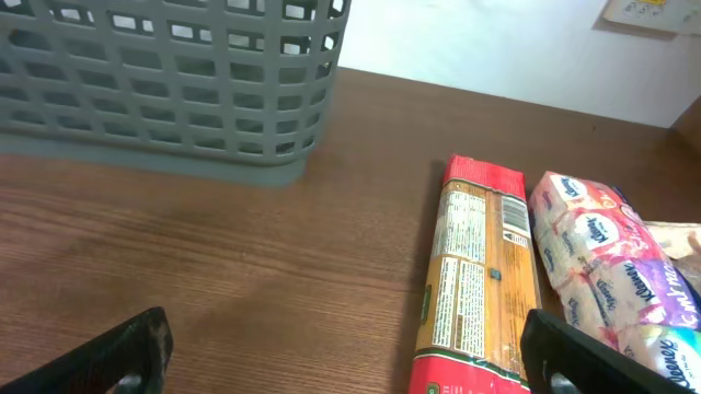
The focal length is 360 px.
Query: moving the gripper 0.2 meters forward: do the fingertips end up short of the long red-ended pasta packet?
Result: nope
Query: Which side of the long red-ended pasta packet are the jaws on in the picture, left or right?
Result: left
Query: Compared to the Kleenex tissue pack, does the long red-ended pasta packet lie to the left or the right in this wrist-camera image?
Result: left
